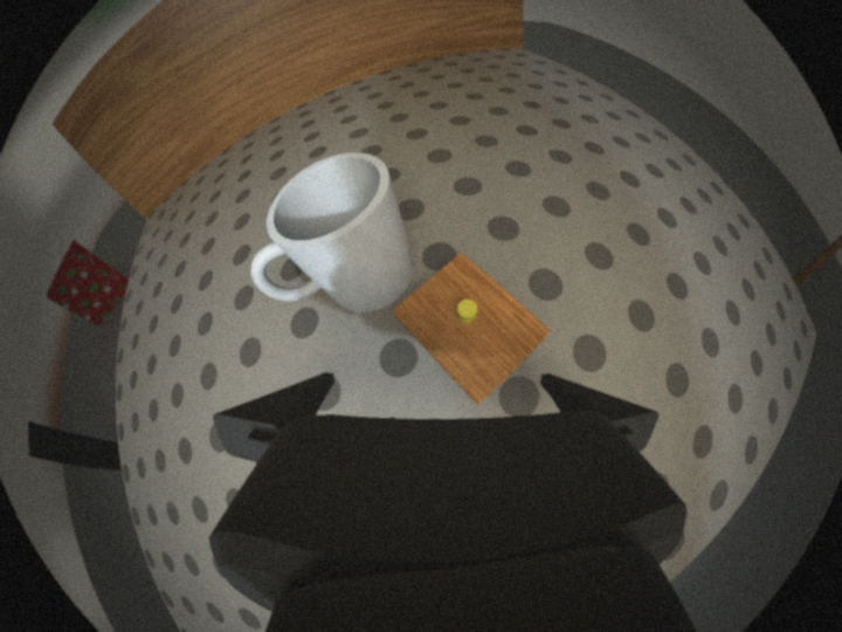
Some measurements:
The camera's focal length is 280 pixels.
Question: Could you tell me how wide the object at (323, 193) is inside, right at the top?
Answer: Around 3 inches.

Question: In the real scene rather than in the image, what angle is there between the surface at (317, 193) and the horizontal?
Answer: Around 89°.

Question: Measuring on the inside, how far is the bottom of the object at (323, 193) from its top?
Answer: Around 3 inches.

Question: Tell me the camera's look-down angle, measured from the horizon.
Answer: Around 66°.

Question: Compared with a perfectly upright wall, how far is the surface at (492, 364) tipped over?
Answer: Around 90°.

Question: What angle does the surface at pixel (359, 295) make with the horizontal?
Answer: Around 88°.

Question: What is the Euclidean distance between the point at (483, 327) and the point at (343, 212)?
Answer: Around 5 inches.

